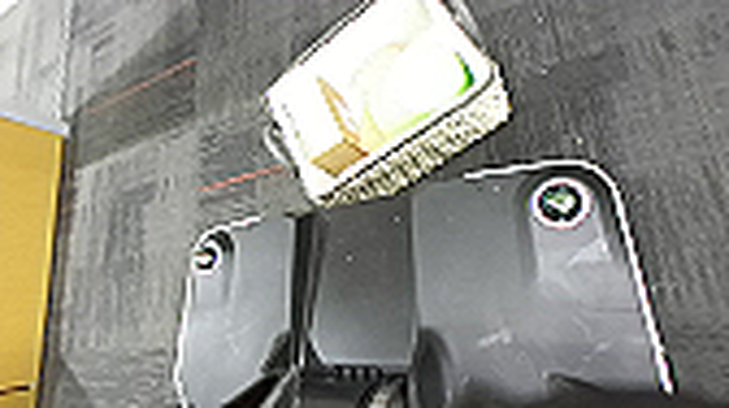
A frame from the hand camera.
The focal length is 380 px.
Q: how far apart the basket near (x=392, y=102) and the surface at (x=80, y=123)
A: roughly 1.413 metres
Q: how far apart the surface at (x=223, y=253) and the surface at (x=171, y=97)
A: roughly 0.839 metres
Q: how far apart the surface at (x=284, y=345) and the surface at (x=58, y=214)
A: roughly 1.389 metres
